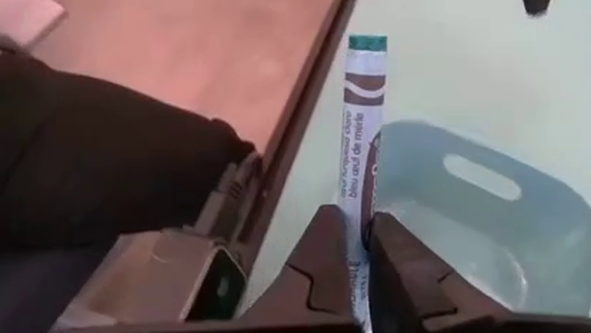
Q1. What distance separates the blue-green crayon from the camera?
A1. About 3.7 inches.

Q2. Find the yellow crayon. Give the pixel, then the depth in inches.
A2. I don't see the yellow crayon anywhere in the frame.

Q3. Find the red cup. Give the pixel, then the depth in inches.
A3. I can't answer that: there isn't a red cup in the photo.

